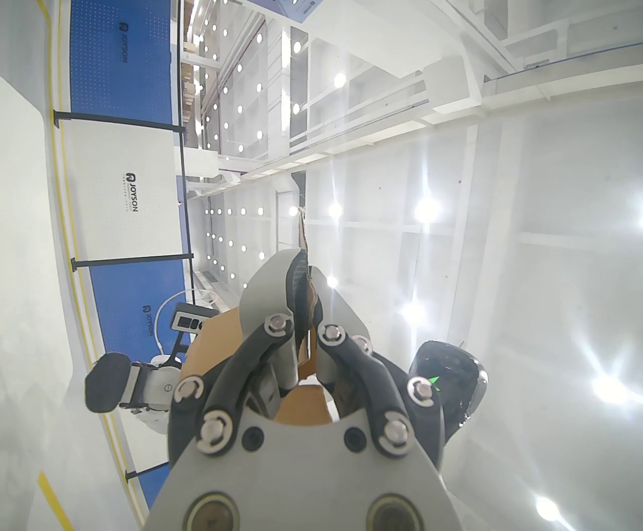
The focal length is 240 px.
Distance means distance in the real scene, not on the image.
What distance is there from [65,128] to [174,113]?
3.361ft

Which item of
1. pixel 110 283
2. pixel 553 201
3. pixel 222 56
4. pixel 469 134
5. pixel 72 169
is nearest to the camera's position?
pixel 72 169

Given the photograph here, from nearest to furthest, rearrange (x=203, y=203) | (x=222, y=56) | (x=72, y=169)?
1. (x=72, y=169)
2. (x=222, y=56)
3. (x=203, y=203)

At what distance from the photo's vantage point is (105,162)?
7.524 ft

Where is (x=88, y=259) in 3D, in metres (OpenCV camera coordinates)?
(-2.284, -0.113, 2.394)

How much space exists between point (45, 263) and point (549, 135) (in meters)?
5.50

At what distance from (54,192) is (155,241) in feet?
3.20

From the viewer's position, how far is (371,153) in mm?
4928

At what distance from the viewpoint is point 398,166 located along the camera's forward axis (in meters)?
4.58

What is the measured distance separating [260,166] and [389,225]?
3.98 meters

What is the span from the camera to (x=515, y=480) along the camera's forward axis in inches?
137.56

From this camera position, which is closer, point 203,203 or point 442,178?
point 442,178

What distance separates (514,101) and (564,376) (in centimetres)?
429.4

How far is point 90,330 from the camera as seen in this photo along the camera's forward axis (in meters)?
2.54

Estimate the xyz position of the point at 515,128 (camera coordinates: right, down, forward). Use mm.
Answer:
(3337, -2270, 3606)

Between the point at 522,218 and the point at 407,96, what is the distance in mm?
2816

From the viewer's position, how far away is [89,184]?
2.27 meters

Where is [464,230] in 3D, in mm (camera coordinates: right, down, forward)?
(2664, -675, 3982)

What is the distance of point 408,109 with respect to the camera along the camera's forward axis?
4014 millimetres

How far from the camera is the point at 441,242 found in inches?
164.06

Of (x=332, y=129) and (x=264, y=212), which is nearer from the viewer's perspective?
(x=332, y=129)

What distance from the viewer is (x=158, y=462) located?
10.490 feet

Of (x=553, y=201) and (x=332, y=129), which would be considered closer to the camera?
(x=553, y=201)
